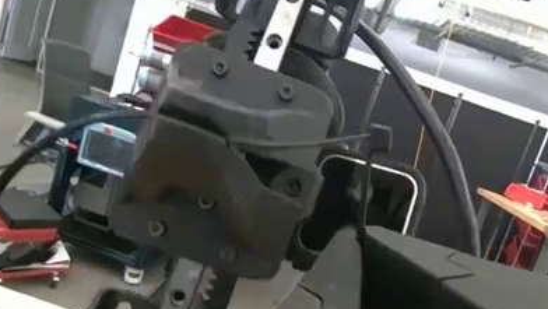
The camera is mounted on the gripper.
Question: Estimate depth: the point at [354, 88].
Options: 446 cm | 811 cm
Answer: 446 cm

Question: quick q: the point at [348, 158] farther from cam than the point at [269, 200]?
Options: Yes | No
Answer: Yes

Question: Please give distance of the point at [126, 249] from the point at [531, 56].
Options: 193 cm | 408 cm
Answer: 408 cm

